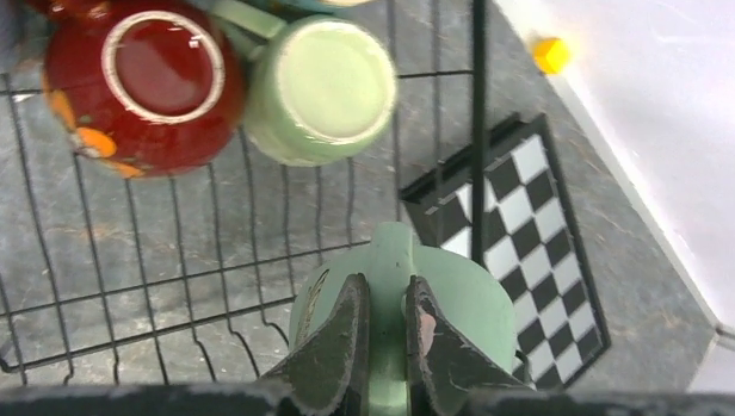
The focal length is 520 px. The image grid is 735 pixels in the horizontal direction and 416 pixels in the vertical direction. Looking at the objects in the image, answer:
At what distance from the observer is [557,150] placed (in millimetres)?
555

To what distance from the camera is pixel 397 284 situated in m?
0.131

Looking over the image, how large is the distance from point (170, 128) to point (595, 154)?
0.485m

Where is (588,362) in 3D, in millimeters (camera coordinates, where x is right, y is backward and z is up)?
(263, -590, -184)

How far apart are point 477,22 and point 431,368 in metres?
0.261

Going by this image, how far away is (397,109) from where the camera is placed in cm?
45.6

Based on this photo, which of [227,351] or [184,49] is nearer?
[184,49]

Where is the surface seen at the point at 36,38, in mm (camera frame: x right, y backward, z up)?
(-203, -329, 104)

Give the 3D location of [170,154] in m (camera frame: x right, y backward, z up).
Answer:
(-0.107, -0.287, 0.029)

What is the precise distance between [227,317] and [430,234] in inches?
7.27

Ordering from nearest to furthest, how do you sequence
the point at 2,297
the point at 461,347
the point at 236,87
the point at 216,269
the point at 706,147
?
the point at 461,347, the point at 236,87, the point at 2,297, the point at 216,269, the point at 706,147

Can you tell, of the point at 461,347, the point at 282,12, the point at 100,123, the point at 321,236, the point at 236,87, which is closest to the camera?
the point at 461,347

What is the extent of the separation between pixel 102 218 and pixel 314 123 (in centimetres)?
17.7

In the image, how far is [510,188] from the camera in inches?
19.01

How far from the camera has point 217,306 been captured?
16.22 inches

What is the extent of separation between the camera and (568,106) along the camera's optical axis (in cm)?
55.5

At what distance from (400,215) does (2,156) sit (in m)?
0.297

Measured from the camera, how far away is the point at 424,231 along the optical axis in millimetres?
467

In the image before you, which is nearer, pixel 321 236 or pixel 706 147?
pixel 321 236

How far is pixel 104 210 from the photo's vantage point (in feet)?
1.193

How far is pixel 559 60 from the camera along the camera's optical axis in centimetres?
52.4

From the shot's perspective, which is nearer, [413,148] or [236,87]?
[236,87]

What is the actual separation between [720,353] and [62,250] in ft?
3.128
